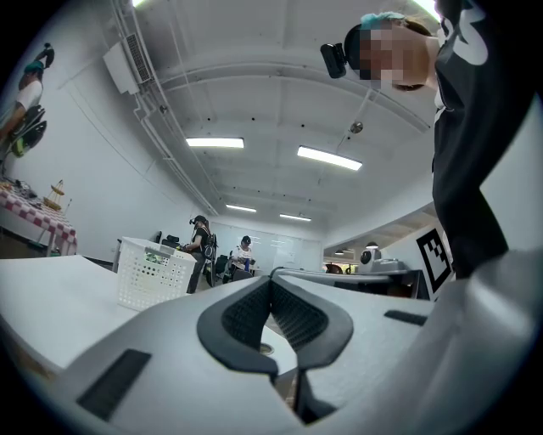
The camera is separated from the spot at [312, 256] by 17.3 feet.
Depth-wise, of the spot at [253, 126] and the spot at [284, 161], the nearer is the spot at [253, 126].
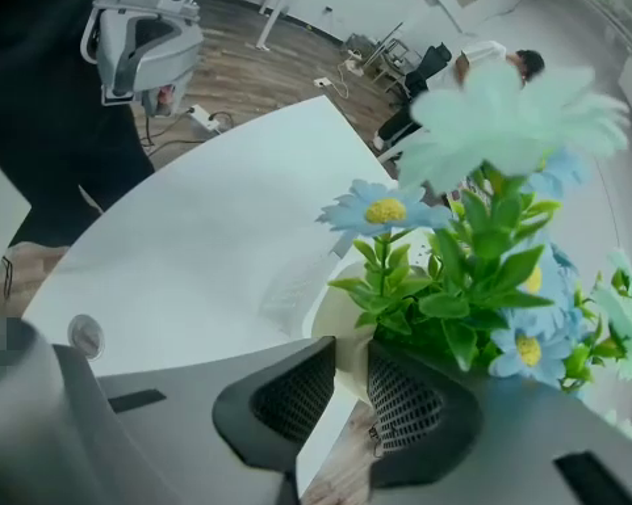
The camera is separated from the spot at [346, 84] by 6.0 feet.
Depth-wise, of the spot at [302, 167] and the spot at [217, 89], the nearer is the spot at [302, 167].
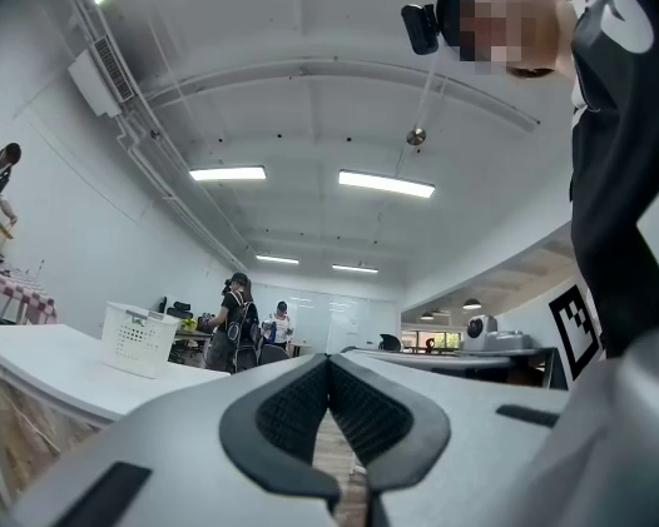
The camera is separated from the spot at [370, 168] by 9.5 feet.
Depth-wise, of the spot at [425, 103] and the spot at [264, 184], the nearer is the spot at [425, 103].
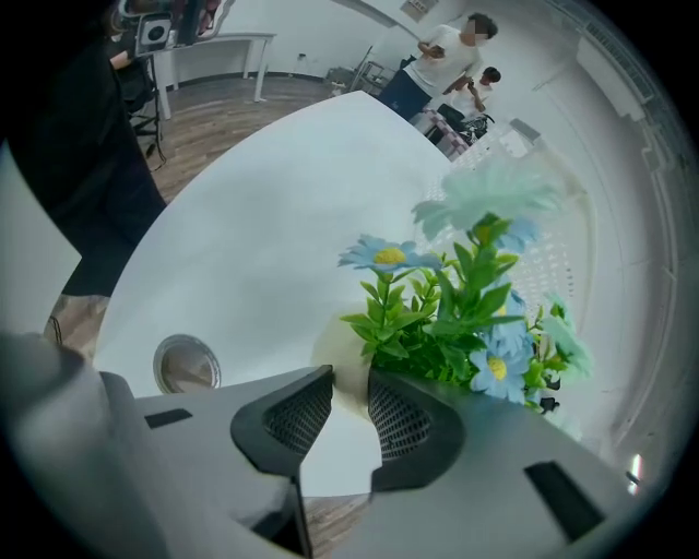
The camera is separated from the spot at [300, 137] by 0.6 feet.
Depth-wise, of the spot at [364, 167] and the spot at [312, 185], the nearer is the spot at [312, 185].
